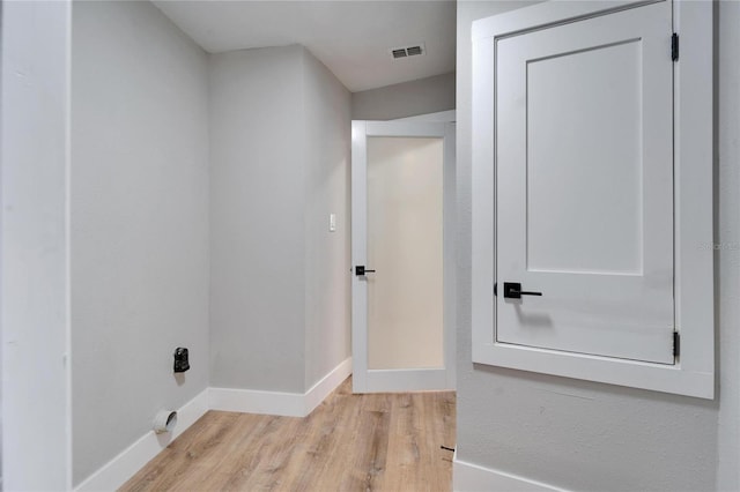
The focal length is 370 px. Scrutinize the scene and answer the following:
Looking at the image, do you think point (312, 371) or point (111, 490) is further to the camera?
point (312, 371)

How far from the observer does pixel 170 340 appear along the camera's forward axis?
212 centimetres

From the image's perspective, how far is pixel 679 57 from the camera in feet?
4.22

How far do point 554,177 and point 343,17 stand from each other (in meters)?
1.50

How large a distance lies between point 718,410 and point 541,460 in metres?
0.63

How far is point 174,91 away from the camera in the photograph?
2.14 metres

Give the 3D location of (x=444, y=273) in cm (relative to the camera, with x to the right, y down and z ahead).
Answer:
(56, 20, 280)

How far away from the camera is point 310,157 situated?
248 cm

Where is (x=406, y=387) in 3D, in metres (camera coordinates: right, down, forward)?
(0.27, 1.06, 2.78)

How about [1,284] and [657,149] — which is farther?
[657,149]

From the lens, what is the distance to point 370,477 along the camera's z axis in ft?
5.81

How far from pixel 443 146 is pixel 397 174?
15.9 inches

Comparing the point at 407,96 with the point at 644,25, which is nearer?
the point at 644,25

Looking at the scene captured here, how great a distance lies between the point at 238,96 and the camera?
2449mm

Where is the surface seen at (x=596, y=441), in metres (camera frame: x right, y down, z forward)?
(0.87, 0.76, 1.44)

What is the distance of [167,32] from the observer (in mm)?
2090

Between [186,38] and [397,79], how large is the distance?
152cm

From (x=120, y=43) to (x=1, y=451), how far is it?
6.66 ft

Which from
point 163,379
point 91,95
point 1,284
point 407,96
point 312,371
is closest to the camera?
point 1,284

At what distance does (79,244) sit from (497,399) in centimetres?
189

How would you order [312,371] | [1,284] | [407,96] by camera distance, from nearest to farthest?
[1,284] < [312,371] < [407,96]

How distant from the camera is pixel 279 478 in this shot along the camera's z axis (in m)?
1.77

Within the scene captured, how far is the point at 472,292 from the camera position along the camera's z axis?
1.66 metres
